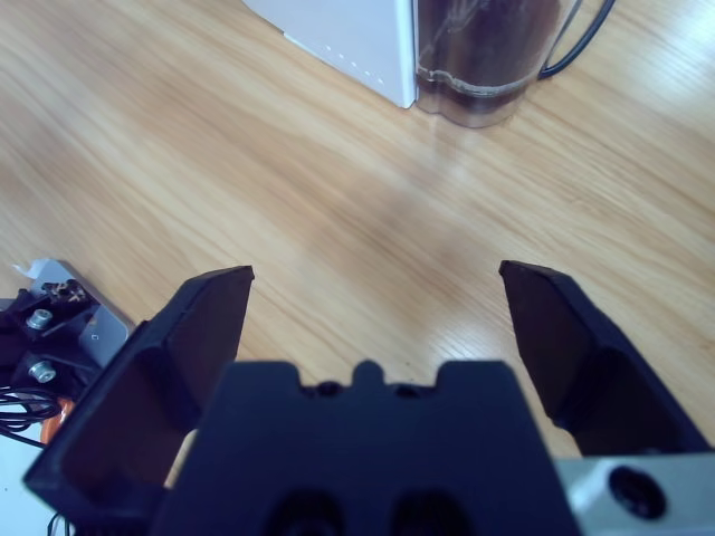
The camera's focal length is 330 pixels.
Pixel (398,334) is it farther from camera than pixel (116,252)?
no
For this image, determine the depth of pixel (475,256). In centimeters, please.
23.7 centimeters
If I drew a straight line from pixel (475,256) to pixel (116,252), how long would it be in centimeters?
29.5 centimeters
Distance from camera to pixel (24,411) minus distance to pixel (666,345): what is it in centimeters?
3.6 centimeters
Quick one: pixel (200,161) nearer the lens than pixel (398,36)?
no
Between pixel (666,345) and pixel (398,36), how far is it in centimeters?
25.4 centimeters
